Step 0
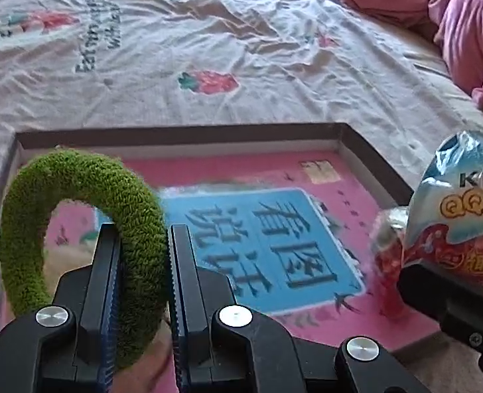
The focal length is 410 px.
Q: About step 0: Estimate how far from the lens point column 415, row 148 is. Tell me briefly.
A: The camera is 45.2 centimeters from point column 415, row 148.
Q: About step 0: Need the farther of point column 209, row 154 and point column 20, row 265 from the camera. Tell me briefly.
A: Farther: point column 209, row 154
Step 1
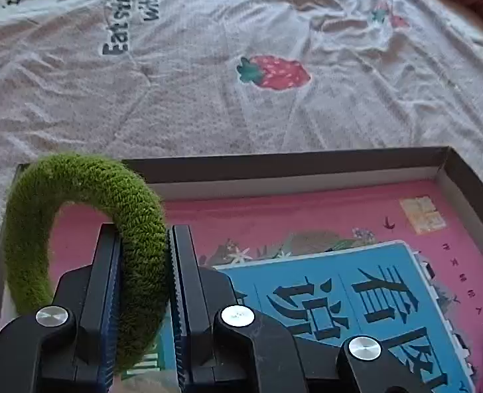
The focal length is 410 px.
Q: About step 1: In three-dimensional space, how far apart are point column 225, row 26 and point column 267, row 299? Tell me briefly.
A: Somewhere around 29.8 centimeters.
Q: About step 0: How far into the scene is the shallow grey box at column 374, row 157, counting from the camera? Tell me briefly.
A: It's 35.7 centimeters away.
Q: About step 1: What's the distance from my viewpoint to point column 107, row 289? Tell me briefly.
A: 9.2 centimeters or so.
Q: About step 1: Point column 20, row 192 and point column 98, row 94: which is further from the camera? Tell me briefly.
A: point column 98, row 94
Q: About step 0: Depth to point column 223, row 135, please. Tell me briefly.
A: Roughly 35.3 centimeters.
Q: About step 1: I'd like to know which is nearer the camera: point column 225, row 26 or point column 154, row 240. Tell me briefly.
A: Point column 154, row 240 is closer to the camera.
